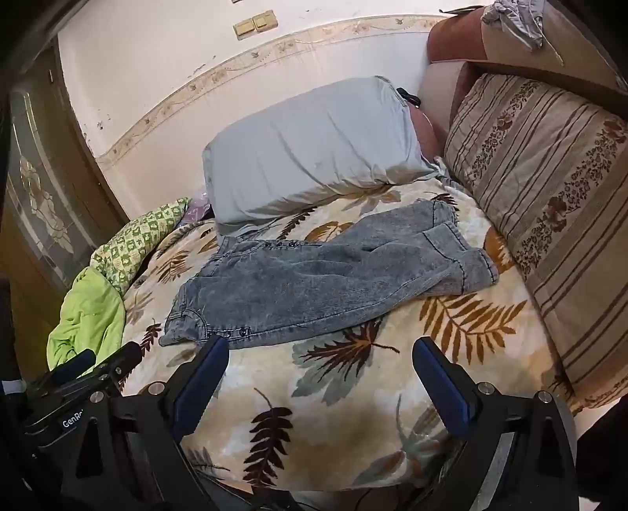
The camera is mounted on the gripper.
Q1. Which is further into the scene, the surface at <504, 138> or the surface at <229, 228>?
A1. The surface at <229, 228>

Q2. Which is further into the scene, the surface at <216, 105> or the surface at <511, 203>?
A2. The surface at <216, 105>

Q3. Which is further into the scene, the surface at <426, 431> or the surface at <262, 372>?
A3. The surface at <262, 372>

